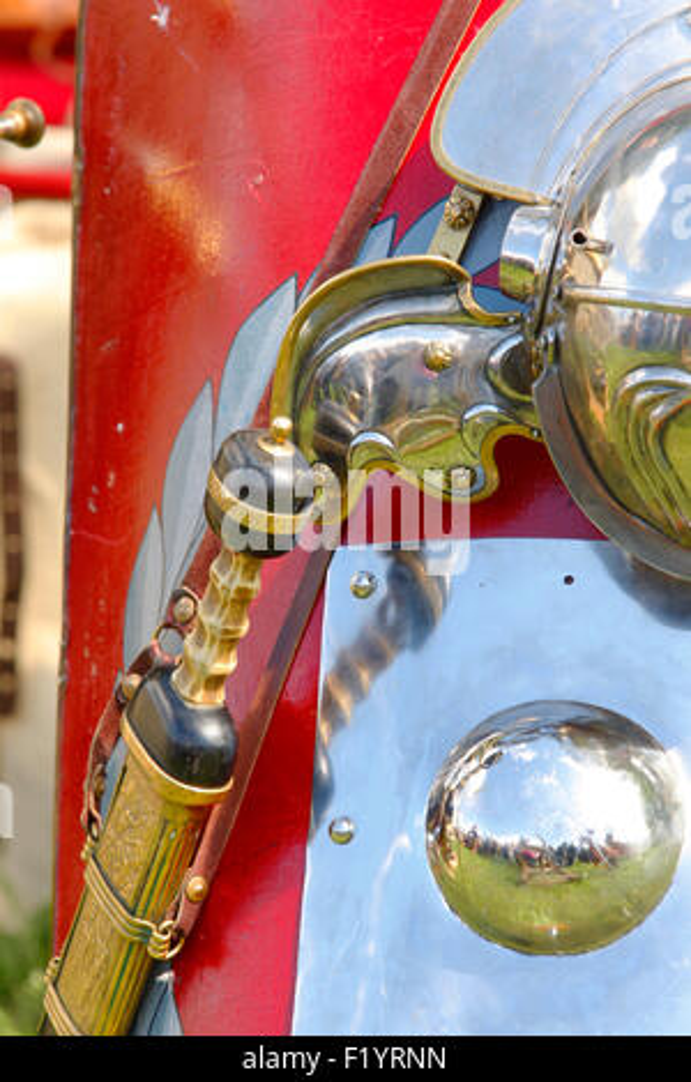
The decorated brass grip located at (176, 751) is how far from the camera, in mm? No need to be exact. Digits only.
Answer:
815
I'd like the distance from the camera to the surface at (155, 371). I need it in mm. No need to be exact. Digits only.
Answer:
964
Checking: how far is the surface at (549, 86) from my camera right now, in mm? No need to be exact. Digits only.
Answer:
829
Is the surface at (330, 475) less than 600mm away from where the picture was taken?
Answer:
no
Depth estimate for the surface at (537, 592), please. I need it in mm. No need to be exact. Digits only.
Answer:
840
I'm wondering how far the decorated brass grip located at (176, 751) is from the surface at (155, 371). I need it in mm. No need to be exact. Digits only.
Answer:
191
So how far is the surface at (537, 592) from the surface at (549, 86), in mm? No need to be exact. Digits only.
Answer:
148
